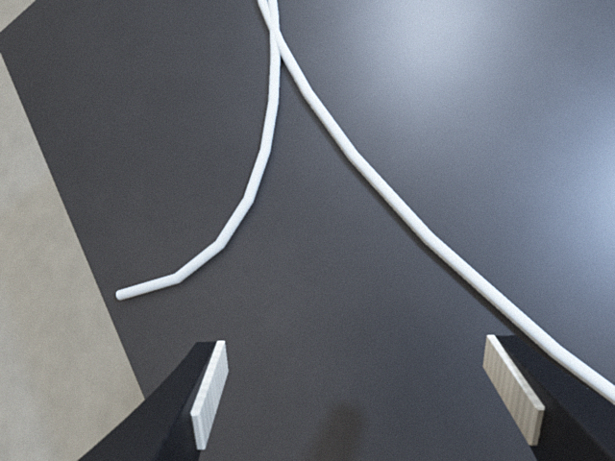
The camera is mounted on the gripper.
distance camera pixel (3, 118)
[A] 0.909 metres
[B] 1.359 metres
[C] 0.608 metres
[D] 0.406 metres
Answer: B
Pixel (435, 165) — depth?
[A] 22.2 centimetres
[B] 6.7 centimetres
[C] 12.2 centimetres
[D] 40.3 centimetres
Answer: A
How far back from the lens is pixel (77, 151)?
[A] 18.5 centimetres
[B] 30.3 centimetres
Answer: B
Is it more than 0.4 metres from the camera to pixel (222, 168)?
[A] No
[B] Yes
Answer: A
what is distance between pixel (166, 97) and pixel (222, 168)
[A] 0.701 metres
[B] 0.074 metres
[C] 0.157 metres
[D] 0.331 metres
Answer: B
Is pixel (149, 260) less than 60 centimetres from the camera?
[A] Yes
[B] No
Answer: A
